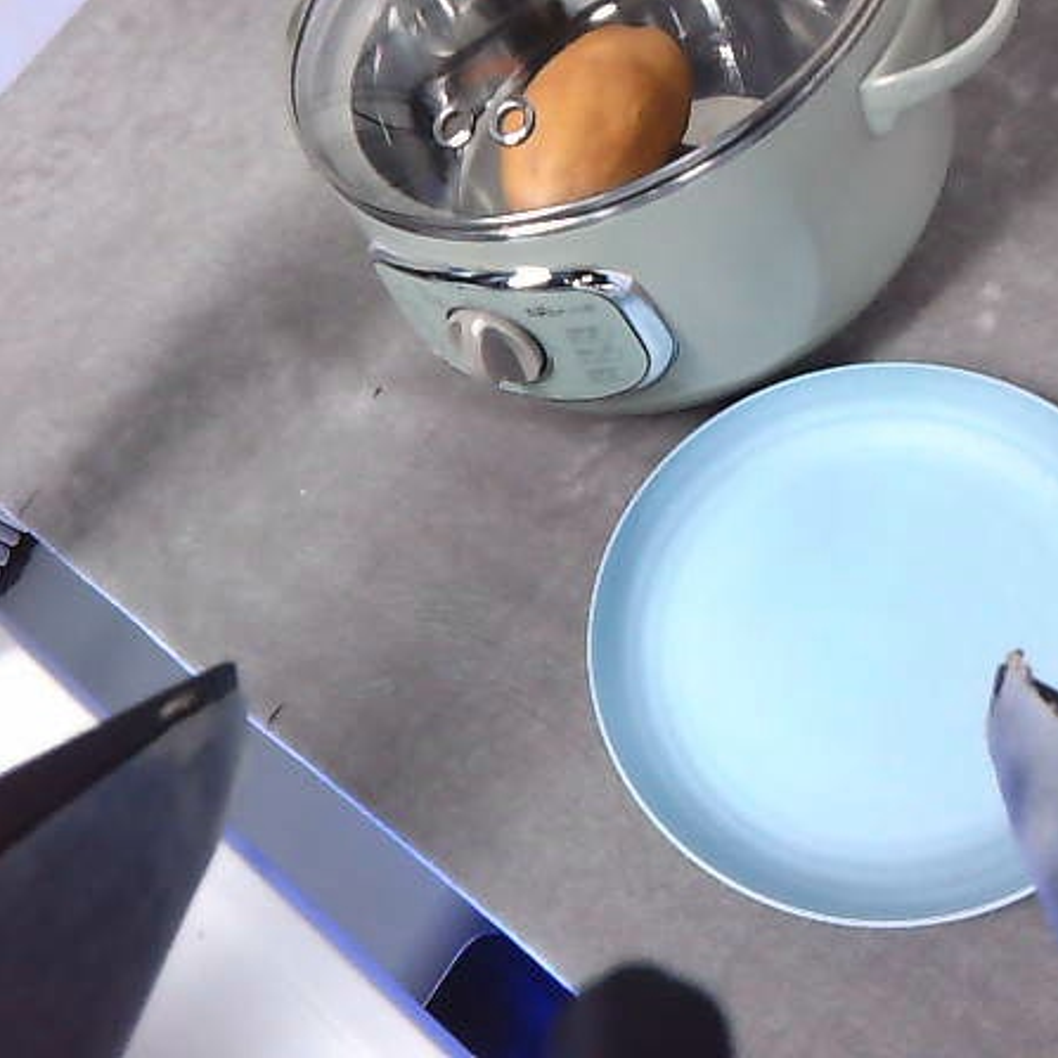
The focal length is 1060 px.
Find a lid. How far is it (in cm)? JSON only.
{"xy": [417, 62], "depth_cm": 46.2}
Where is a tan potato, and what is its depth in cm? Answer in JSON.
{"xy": [611, 100], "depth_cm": 40.5}
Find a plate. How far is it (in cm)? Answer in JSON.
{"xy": [822, 578], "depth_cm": 39.7}
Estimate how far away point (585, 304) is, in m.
0.362
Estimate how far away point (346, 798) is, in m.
0.430
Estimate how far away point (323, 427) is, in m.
0.522
